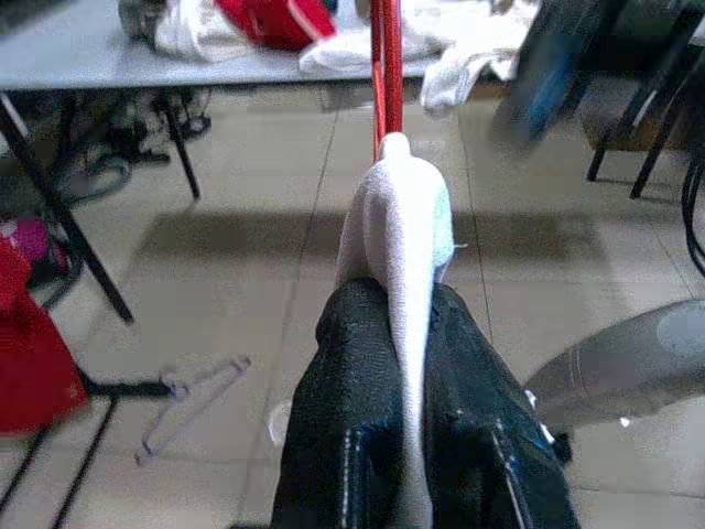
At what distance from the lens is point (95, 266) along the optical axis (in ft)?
3.575

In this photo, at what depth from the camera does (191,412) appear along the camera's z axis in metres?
1.053

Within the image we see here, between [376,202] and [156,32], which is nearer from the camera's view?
[376,202]

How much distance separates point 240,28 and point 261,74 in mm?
139

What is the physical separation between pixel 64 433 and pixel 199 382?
1.042 feet

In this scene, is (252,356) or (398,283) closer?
(398,283)

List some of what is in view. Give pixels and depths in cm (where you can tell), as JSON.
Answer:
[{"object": "spare hanger", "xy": [193, 402]}, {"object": "white cloth", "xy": [402, 219], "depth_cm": 7.4}, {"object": "red hanger", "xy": [387, 65]}]

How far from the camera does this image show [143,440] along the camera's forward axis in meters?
1.014

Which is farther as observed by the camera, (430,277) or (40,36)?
(40,36)

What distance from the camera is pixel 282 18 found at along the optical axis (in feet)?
2.402

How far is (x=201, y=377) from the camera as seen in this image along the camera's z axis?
3.665ft

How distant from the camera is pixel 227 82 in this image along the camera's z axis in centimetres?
72.2

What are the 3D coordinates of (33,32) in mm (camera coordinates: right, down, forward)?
(-671, -487, 936)

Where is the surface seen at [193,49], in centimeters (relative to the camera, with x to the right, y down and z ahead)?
(-28.0, -37.5, 77.4)

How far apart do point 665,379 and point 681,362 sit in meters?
0.027

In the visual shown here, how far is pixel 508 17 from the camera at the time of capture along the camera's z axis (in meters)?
0.702

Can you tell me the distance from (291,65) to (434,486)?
792 millimetres

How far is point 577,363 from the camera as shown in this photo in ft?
1.818
